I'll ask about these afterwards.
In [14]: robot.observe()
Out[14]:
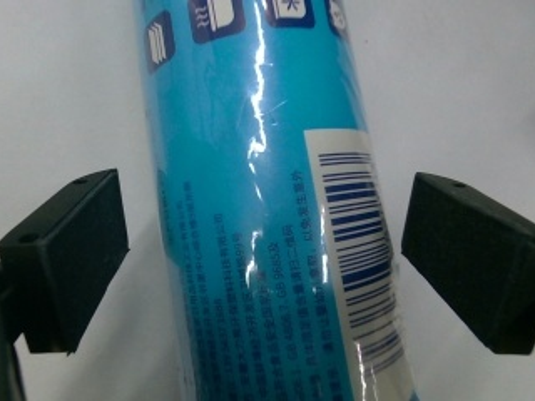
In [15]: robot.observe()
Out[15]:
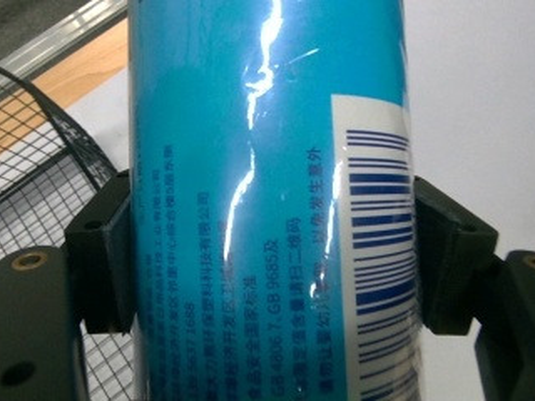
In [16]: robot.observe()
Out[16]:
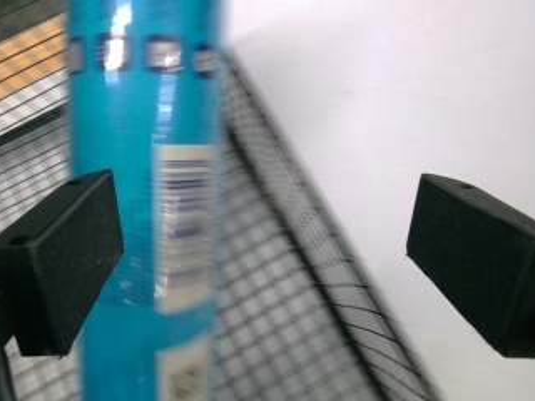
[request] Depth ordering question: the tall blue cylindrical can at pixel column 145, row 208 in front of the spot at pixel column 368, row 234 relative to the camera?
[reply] yes
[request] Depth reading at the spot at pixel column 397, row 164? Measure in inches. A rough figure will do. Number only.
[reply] 10
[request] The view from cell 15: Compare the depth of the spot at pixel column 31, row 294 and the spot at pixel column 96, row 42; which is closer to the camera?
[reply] spot at pixel column 31, row 294
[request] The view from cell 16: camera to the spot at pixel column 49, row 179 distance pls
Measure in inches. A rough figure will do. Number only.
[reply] 10
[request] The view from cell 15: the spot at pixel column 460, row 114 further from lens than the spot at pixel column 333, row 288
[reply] yes
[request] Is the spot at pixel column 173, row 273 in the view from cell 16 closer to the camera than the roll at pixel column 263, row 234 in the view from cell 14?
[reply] no
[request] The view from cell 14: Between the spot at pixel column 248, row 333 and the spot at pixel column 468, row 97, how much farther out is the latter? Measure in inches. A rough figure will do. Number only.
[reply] 3
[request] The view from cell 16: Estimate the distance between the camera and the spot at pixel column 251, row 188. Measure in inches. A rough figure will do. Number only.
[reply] 10
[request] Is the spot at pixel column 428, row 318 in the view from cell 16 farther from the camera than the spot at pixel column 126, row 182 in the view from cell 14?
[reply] yes
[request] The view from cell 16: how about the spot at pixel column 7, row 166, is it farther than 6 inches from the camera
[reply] yes
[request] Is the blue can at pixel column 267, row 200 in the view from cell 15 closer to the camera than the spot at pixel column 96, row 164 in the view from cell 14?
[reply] yes
